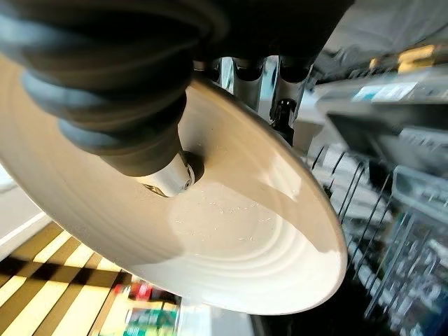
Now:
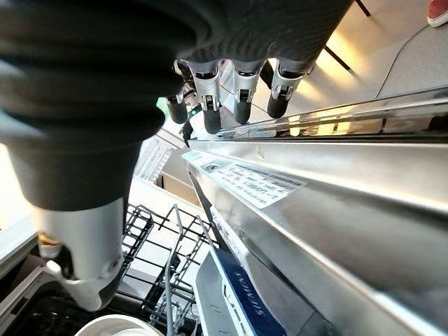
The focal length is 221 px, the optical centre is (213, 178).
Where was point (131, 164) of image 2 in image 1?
on the gripper
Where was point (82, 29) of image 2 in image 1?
on the gripper
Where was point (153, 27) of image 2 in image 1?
on the gripper
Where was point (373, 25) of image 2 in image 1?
out of view
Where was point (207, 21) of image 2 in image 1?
on the gripper
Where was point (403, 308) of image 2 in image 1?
out of view
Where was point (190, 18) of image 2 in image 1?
on the gripper
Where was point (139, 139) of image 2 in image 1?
on the gripper
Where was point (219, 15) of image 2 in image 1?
on the gripper
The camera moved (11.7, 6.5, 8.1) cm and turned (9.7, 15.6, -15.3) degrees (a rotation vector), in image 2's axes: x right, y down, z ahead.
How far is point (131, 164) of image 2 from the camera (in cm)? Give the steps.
Same point in image 1: it moves with the camera, so can't triangulate
Depth ≈ 6.8 cm
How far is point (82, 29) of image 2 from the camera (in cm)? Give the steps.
Same point in image 1: it moves with the camera, so can't triangulate
Depth ≈ 4.4 cm
